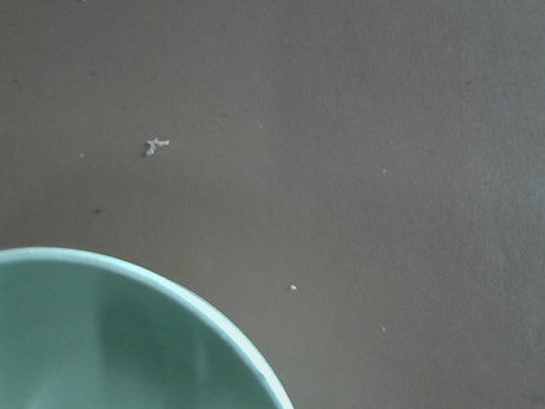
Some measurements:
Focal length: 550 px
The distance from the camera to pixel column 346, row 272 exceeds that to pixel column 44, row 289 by 28 mm.
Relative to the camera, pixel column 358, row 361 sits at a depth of 177 mm.
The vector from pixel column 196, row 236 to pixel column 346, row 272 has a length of 51 mm.
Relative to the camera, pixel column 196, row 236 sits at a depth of 186 mm.
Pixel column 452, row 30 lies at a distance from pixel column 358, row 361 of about 110 mm.
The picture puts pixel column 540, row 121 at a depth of 173 mm.
